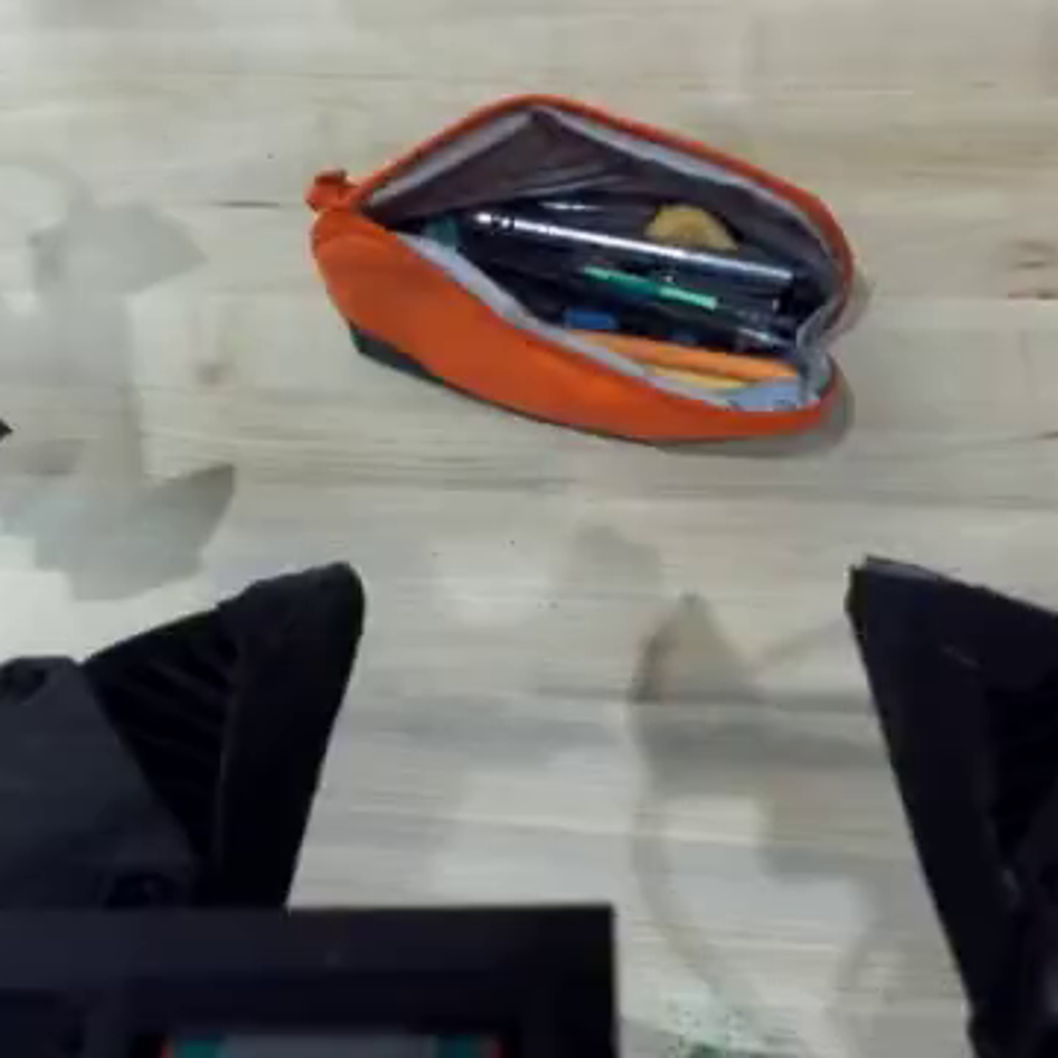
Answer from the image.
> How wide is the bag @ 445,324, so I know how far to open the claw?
about 12.0 centimeters
